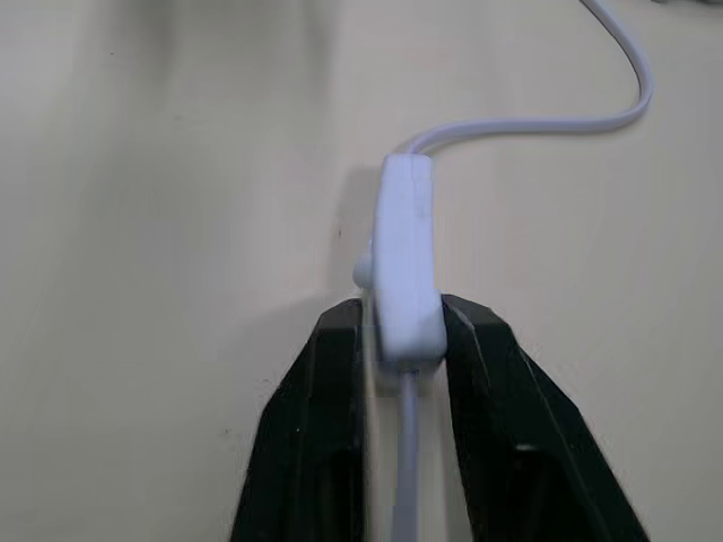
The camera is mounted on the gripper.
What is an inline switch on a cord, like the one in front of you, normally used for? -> Turning a device on and off
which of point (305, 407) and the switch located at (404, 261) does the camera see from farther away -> the switch located at (404, 261)
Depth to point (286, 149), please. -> 0.146 m
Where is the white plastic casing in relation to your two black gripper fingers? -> The white casing is between the tips of the two black fingers.
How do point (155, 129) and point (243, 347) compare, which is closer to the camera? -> point (243, 347)
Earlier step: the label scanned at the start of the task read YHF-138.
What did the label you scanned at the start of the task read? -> YHF-138
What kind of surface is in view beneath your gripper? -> It is a plain, smooth, off-white surface.
